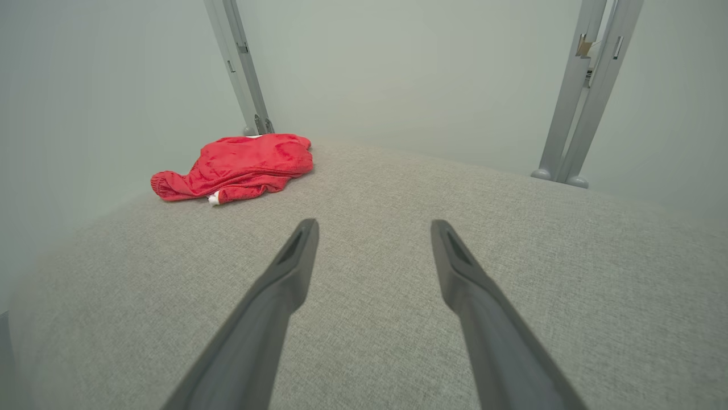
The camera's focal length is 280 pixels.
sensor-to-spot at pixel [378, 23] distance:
67 centimetres
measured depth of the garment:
40 centimetres
